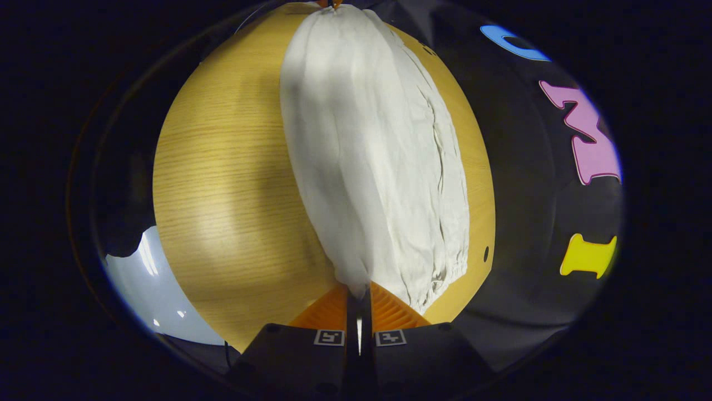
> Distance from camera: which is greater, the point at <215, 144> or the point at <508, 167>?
point at <508, 167>
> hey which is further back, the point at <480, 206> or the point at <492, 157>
point at <492, 157>
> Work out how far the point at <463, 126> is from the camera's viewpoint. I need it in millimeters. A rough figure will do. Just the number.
392
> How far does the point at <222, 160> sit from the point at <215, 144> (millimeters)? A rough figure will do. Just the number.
16
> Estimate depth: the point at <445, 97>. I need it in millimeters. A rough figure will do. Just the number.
349
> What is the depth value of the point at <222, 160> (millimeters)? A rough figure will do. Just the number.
97
